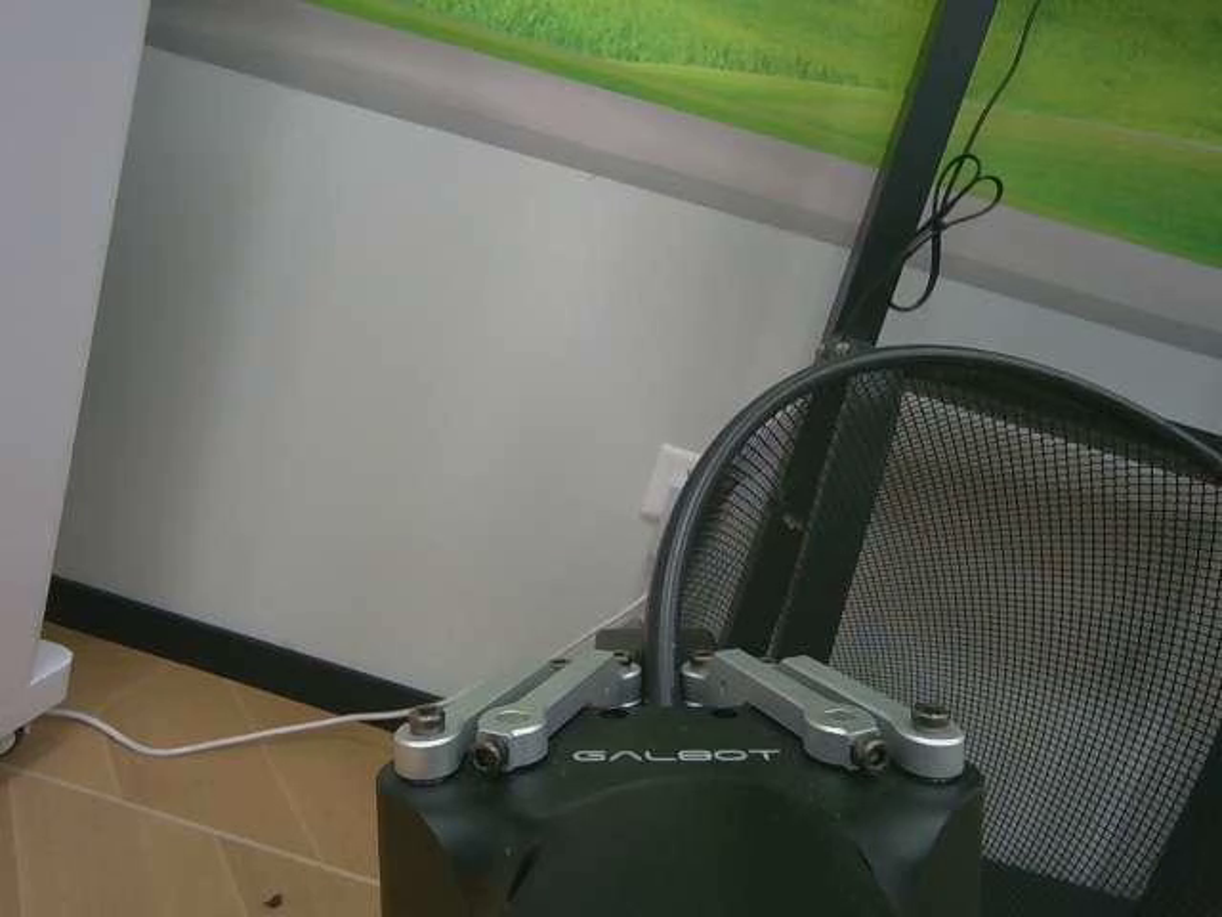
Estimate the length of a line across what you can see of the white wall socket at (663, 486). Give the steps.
Real size ≈ 8.7 cm
Edges: (647, 519), (682, 449)
Size in the image = √((682 − 647)² + (519 − 449)²) = 78 px
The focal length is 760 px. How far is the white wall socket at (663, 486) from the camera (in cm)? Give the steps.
Distance = focal length × real size / size in the image = 760 × 8.7 / 78 = 84.8 cm
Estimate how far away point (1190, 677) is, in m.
0.835
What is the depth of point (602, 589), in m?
0.867
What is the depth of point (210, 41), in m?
0.800
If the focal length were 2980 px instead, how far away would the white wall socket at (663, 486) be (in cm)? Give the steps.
Distance = focal length × real size / size in the image = 2980 × 8.7 / 78 = 332.4 cm
